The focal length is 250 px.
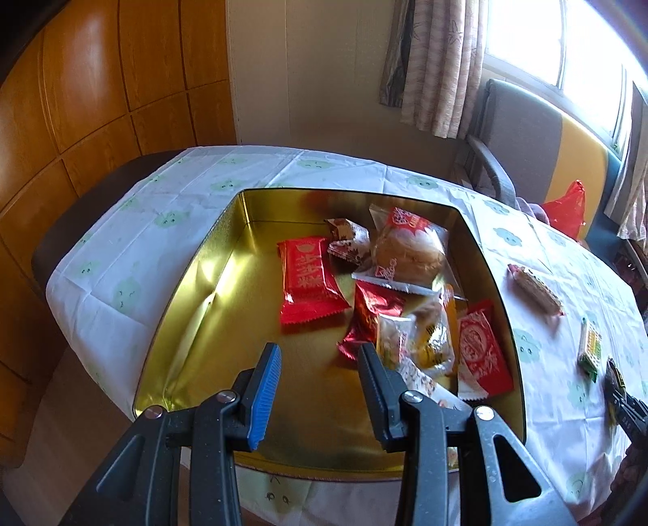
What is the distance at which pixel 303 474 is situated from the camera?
111 mm

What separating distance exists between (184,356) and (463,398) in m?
0.240

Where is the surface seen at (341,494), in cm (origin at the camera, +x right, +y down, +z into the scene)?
(1.7, 15.7, 13.4)

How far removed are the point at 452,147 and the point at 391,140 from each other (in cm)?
34.9

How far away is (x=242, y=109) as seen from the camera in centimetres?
131.0

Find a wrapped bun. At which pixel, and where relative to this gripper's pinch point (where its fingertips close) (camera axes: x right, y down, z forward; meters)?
(410, 250), offset (0.085, -0.064, 0.089)

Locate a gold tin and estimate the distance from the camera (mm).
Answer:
(202,284), 226 mm

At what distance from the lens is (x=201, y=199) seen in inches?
14.69

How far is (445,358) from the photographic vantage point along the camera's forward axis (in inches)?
6.90

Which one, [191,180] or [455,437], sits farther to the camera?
[191,180]

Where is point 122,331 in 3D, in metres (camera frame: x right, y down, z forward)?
(-0.219, 0.055, 0.211)

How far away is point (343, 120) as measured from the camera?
1.188 metres

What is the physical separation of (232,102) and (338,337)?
1.755 metres

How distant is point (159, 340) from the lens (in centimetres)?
16.2

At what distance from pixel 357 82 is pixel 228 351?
139.3 cm

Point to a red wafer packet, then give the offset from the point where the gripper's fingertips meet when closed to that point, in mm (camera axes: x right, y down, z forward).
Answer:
(307, 280), offset (-10, -37, 101)

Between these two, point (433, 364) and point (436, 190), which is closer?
point (433, 364)

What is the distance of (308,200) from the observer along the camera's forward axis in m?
0.292

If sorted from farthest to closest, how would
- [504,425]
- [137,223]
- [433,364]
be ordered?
[137,223]
[433,364]
[504,425]

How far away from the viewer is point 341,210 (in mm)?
298
